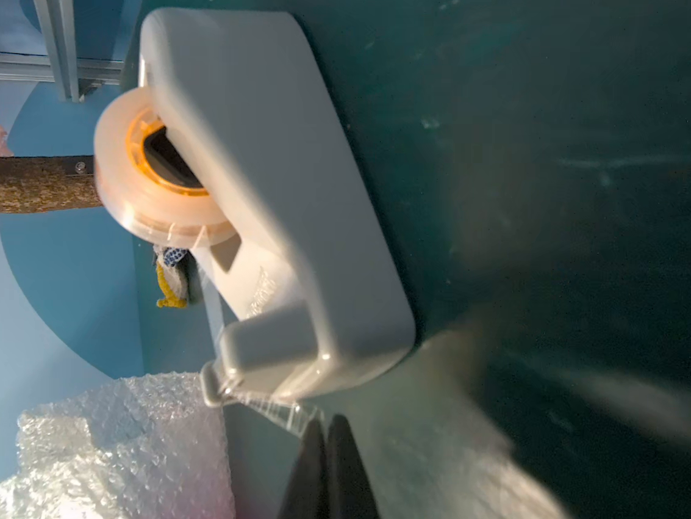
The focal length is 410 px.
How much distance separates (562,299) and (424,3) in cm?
6.6

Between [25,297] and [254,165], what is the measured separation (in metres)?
0.801

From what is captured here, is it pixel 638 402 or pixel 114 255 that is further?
pixel 114 255

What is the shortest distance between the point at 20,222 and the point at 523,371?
85.5 cm

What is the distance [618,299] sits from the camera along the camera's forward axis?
0.068 meters

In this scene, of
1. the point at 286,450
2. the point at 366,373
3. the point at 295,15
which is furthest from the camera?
the point at 286,450

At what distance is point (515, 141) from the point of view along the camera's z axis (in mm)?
78

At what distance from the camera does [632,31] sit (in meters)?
0.061

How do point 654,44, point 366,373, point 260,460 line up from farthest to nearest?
point 260,460 → point 366,373 → point 654,44

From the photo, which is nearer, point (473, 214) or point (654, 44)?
point (654, 44)

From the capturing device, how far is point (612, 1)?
0.062m

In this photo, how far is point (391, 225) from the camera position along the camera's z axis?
0.110 m

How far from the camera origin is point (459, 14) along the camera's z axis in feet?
0.274

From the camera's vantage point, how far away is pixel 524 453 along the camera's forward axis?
0.086 m

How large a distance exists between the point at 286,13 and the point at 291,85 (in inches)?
1.28

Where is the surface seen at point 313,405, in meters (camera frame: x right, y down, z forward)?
(-0.013, 0.052, 0.163)

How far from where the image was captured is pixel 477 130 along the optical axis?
0.084 meters

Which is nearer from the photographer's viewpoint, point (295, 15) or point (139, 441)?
point (295, 15)

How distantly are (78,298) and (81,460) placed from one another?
24.26 inches

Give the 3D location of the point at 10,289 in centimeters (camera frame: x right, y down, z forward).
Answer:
(-58.3, 4.7, 67.5)

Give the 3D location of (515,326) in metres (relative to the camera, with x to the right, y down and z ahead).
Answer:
(0.032, 0.012, 0.084)

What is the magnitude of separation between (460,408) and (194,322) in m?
0.276

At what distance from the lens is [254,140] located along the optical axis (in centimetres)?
10.6
